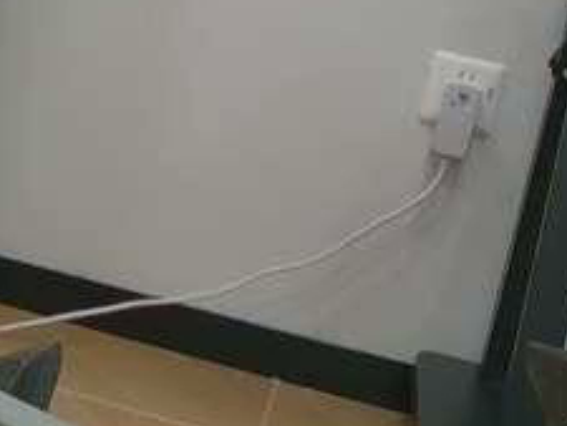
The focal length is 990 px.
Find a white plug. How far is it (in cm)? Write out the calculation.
Pixel: (464, 97)
Opposite edges: (448, 158), (467, 82)
Size in pixels = sqrt((467 - 448)**2 + (158 - 82)**2) = 78 px
Actual size ~ 9.1 cm
Depth = focal length * actual size / size in pixels = 990 * 9.1 / 78 = 115.5 cm
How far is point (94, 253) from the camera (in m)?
1.242
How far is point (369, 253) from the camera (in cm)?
119.9
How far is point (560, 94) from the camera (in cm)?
103.3
